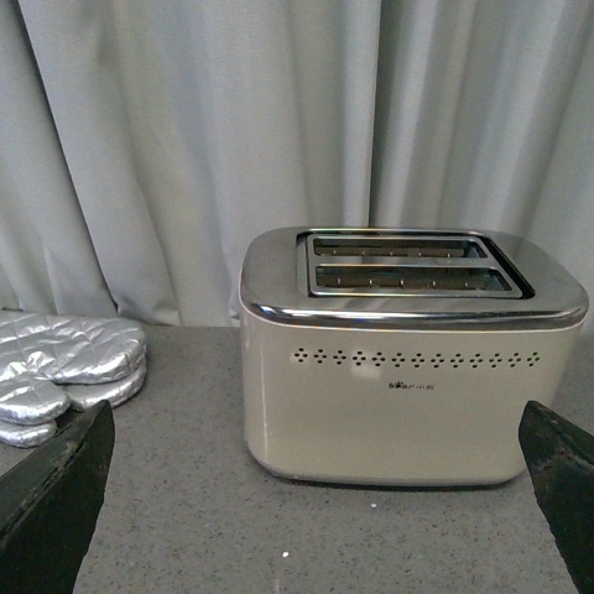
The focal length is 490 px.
Input: What's the z-distance of the toaster from the camera? Answer in cm.
Output: 33.1cm
Input: Left or right: where is the toaster relative to the jaws?
Output: right
